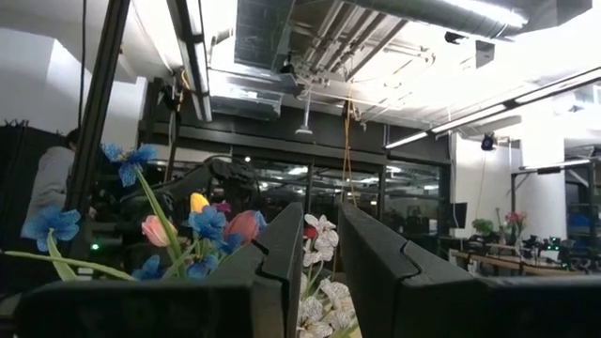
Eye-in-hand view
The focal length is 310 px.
closer: the spot at pixel <262, 22> or the spot at pixel <374, 266>: the spot at pixel <374, 266>
camera depth of the spot at pixel <378, 44>: 320cm
the spot at pixel <90, 105> z-depth: 71cm
viewer distance to the spot at pixel <394, 285>: 6cm
camera depth of the spot at pixel <577, 44>: 259cm
the spot at pixel <424, 150> depth (from camera): 514cm
est. distance the spot at pixel <90, 105> to the spot at pixel <374, 266>: 83cm
point-to-point distance the spot at pixel <394, 285>–the spot at pixel <378, 44>: 349cm
